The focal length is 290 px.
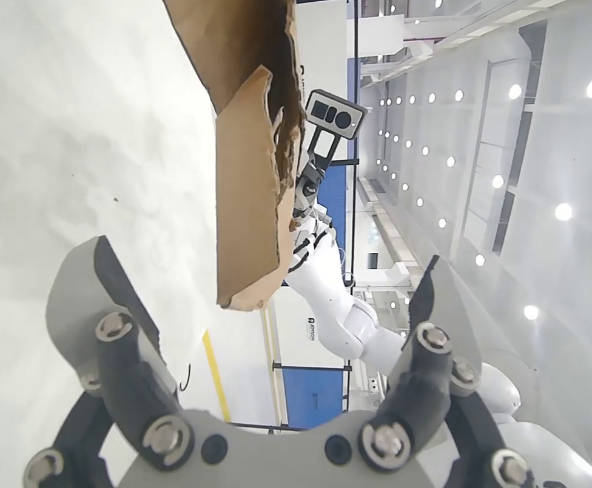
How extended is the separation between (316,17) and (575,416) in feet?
17.27

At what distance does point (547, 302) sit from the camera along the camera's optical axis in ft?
12.63

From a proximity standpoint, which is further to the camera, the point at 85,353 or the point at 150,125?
the point at 150,125

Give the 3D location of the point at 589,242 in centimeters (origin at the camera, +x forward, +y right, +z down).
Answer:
(333.3, 342.2, -2.3)

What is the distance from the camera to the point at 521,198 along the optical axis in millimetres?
4227

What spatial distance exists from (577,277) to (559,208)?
89.2 cm

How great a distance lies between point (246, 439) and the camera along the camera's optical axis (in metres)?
0.06

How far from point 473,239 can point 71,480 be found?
19.807 ft

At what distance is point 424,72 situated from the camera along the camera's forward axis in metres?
6.25

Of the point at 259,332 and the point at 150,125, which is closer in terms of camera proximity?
the point at 150,125

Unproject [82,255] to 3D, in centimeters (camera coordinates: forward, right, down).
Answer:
(9.3, -7.2, 0.4)

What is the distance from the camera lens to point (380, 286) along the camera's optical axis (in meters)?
6.31

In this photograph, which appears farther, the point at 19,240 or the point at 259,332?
the point at 259,332

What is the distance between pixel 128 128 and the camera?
0.34 m

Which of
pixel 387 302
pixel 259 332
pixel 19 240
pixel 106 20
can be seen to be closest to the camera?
pixel 19 240

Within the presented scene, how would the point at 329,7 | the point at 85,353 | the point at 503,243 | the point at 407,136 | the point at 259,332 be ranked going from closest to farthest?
the point at 85,353, the point at 329,7, the point at 259,332, the point at 503,243, the point at 407,136

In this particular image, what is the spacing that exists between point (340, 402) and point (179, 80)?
4133 millimetres

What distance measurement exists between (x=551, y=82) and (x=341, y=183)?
3257 millimetres

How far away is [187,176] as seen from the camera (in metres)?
0.50

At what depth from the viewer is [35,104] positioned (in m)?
0.22

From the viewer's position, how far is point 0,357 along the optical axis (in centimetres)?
18.8

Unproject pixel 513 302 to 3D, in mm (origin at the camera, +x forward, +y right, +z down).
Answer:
(4369, 3254, 878)

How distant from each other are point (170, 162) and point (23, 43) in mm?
242
